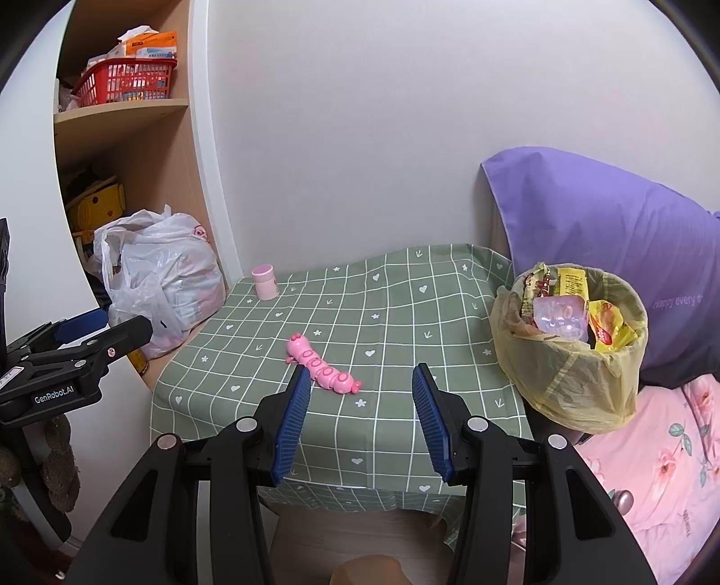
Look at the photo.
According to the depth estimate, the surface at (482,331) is 437 millimetres from the camera.
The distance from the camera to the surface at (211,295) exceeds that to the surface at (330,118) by 80 millimetres.
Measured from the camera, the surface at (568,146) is 406 millimetres away.
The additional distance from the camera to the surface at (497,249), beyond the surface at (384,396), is 157 millimetres.
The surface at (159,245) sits 450 millimetres from the camera.
